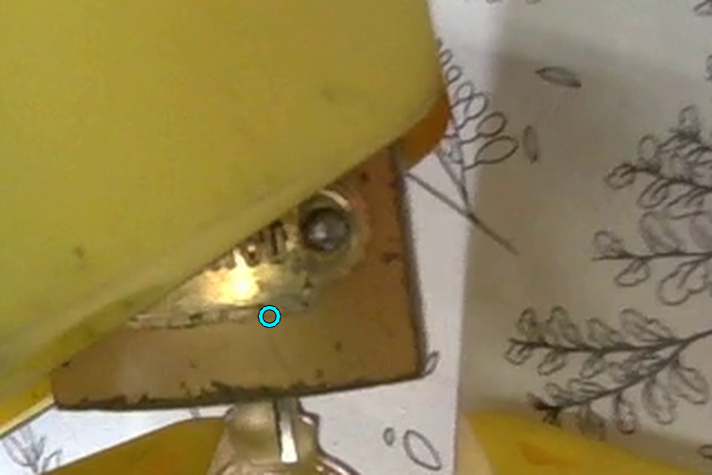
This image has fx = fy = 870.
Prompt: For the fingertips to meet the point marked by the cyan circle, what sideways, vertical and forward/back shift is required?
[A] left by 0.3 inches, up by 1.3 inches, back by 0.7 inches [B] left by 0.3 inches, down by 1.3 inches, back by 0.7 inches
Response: [A]

